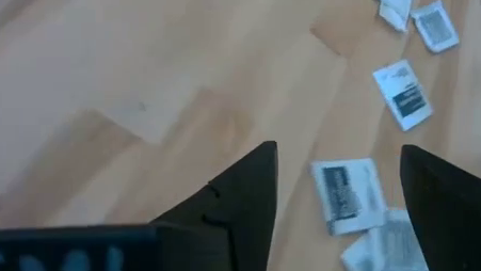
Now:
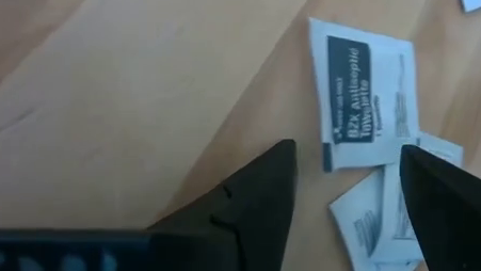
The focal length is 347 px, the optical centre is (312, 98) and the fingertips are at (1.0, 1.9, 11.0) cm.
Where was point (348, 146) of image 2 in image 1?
[342, 221]
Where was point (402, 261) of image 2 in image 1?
out of view
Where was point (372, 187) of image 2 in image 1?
[364, 242]
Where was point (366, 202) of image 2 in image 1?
[362, 251]
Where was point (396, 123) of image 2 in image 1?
[369, 203]
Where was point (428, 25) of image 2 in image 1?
[380, 145]
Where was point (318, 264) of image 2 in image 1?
out of view
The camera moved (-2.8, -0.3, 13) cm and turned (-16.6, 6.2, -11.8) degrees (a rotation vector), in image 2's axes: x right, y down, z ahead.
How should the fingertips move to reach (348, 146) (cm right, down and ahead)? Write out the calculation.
Match in image 1: (342, 221)
Lens distortion: small
Without the rotation = (342, 221) rotated by (16.6, -6.2, 11.8) degrees = (289, 116)
Parallax in x = 289 - 348 = -59 px
Pixels from centre = 289 - 312 = -23 px
Depth = (focal length · move right - pixels from centre · move ahead) / parallax = (347 · (-2.8) - (-23) · 13) / (-59) = (-971.6 - (-299)) / (-59) = -672.6 / (-59) = 11.4 cm
Right of the camera = (x - centre x) · depth / focal length = (348 - 312) · 11.4 / 347 = 1.2 cm
Down from the camera = (y - centre y) · depth / focal length = (146 - 98) · 11.4 / 347 = 1.6 cm
Offset = (right, down, depth) - fingertips = (1.2, 1.6, 11.4) - (1.0, 1.9, 11.0) = (0.2, -0.3, 0.4) cm
Is that point where the fingertips would close? maybe
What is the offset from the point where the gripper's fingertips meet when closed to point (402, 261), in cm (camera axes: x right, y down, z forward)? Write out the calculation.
Match in image 1: out of view, so can't triangulate
Depth ≈ 13.9 cm
Right of the camera = (x - centre x) · depth / focal length = (402 - 312) · 13.9 / 347 = 3.6 cm
Down from the camera = (y - centre y) · depth / focal length = (261 - 98) · 13.9 / 347 = 6.5 cm
Offset = (right, down, depth) - fingertips = (3.6, 6.5, 13.9) - (1.0, 1.9, 11.0) = (2.6, 4.6, 2.9) cm
Is that point where the fingertips would close? no
